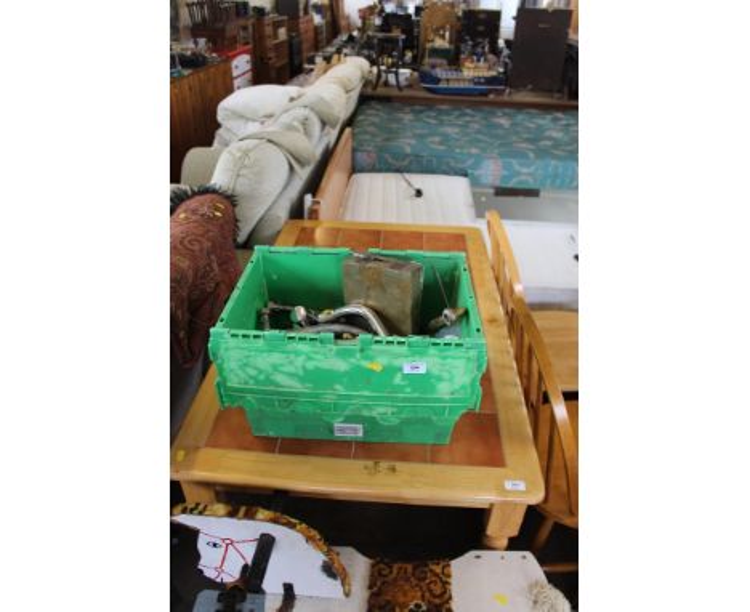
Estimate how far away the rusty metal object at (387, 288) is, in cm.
77.9
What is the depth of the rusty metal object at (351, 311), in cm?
76.6
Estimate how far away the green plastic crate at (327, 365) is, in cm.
64.4
